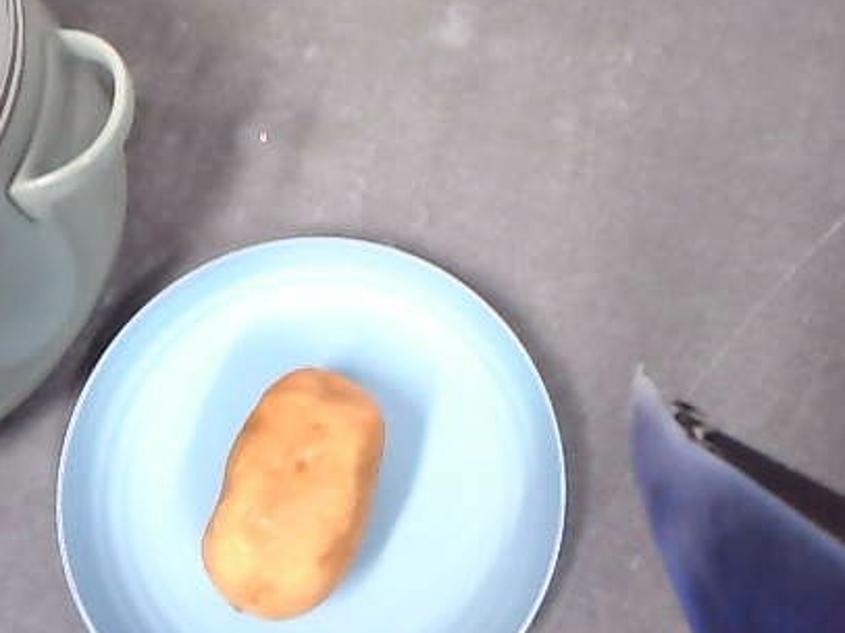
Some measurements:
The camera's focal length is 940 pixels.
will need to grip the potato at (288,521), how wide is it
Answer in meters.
about 0.054 meters

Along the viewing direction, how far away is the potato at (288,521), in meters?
about 0.332 meters

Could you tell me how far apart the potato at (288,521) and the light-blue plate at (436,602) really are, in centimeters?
about 7.3 centimeters

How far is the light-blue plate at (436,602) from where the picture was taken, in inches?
about 14.1 inches

